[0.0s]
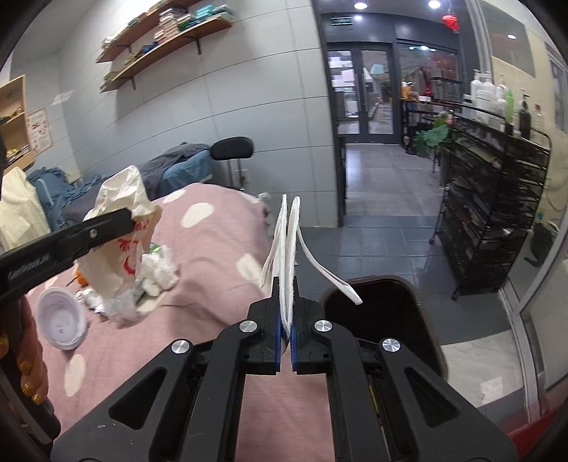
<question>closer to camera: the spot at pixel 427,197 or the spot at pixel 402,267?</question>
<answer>the spot at pixel 402,267</answer>
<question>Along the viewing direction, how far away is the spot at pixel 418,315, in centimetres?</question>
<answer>approx. 35 centimeters</answer>
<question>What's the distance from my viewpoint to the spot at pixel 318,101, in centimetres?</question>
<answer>approx. 106 centimeters</answer>
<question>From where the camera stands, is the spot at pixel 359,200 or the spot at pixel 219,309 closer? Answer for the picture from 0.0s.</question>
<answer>the spot at pixel 219,309</answer>
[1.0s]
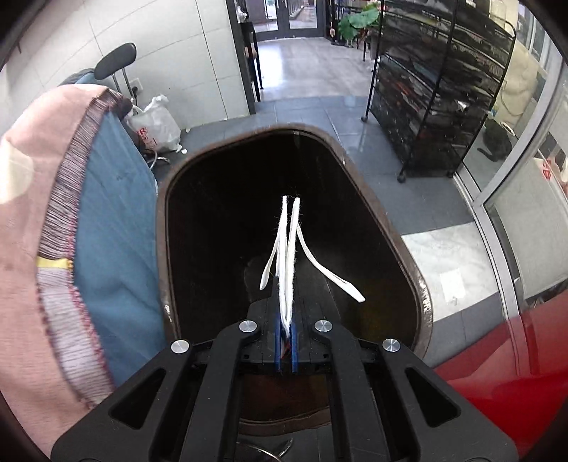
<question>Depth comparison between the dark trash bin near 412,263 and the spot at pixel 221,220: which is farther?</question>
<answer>the spot at pixel 221,220</answer>
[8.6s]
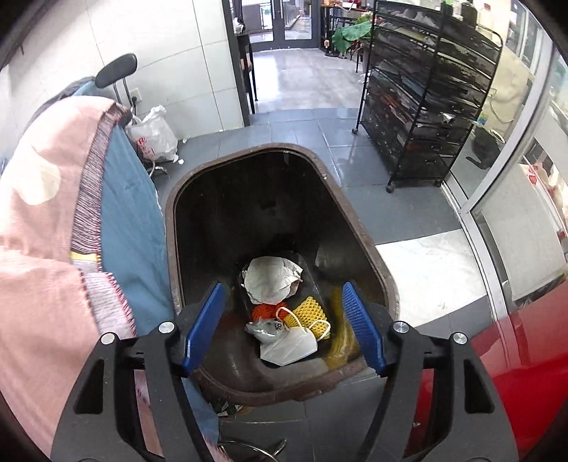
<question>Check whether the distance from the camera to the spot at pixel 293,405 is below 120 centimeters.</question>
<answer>yes</answer>
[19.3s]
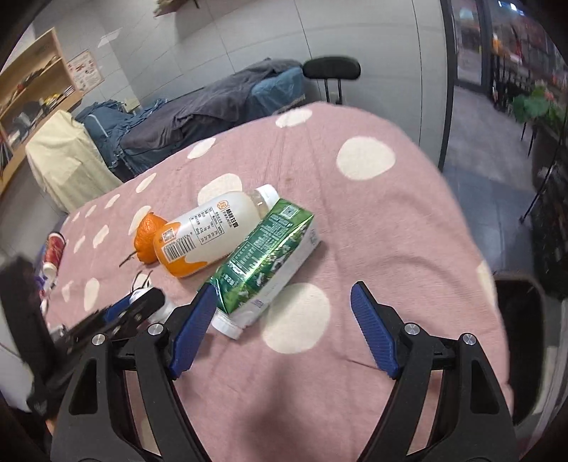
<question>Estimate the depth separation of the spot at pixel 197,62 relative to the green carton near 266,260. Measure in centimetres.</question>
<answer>approx. 106 centimeters</answer>
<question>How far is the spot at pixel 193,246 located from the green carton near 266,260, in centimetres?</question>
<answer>approx. 8 centimeters</answer>
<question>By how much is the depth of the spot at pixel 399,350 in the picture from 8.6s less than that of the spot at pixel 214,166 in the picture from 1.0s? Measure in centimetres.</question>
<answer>20 centimeters</answer>
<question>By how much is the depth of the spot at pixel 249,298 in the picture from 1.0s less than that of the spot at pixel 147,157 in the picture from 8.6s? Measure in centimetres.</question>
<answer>55 centimeters</answer>
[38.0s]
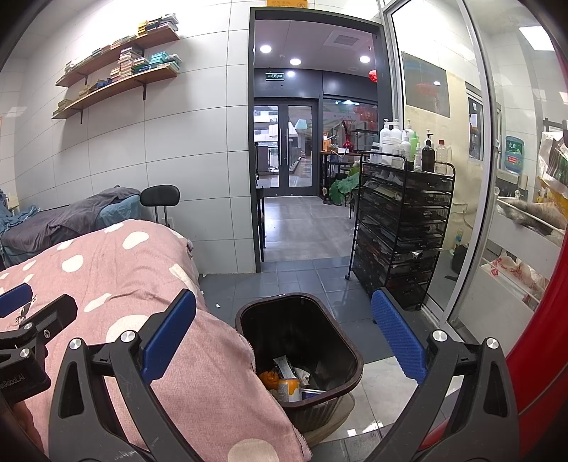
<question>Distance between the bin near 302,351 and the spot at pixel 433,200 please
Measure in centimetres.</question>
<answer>approx. 88 centimeters</answer>
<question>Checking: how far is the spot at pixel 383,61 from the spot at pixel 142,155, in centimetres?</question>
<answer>approx. 190 centimeters</answer>
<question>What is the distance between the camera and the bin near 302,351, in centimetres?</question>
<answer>approx. 60 centimeters</answer>
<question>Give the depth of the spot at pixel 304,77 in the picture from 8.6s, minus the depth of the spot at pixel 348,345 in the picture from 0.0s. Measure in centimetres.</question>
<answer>199 centimeters</answer>
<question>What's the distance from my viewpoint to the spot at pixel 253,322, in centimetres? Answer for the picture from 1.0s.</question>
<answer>approx. 8 centimeters</answer>
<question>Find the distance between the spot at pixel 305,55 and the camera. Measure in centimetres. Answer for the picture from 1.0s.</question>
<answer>approx. 215 centimeters</answer>
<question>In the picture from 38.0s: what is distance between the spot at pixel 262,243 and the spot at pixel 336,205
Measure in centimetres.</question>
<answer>approx. 240 centimeters</answer>
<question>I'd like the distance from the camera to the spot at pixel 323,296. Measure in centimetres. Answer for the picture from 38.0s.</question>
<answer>approx. 133 centimeters</answer>
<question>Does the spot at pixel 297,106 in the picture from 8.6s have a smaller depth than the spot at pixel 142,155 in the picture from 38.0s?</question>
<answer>no</answer>
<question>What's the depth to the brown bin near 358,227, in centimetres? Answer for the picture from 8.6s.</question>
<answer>approx. 22 centimeters</answer>
